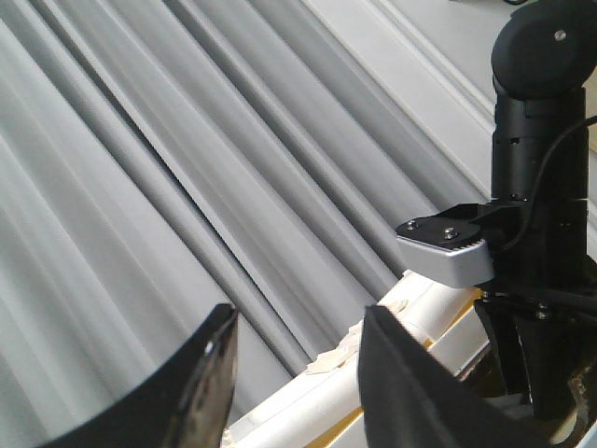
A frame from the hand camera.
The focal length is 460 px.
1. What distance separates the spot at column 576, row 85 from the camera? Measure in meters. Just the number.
0.265
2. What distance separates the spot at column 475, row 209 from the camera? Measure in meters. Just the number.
0.306
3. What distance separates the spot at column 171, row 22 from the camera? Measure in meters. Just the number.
1.002
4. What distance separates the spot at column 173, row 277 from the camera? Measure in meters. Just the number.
0.836
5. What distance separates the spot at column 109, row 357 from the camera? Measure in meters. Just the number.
0.761
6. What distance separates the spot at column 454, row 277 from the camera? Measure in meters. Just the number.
0.258
